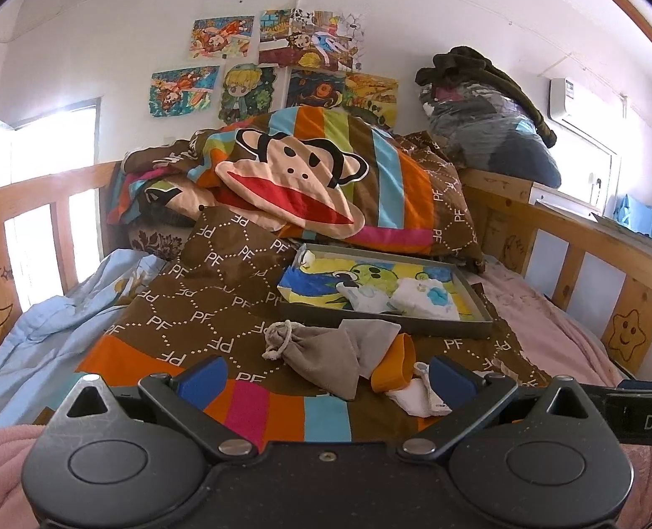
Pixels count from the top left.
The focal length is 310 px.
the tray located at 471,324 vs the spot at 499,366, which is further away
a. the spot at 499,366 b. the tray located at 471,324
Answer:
b
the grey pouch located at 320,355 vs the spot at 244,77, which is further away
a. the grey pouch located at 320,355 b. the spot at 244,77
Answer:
b
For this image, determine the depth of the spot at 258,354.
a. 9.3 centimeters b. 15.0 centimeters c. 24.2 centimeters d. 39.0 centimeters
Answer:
d
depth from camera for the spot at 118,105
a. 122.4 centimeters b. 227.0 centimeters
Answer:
a
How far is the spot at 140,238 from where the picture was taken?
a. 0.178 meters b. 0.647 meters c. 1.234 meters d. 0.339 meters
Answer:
b
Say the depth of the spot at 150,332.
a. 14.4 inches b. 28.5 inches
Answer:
a
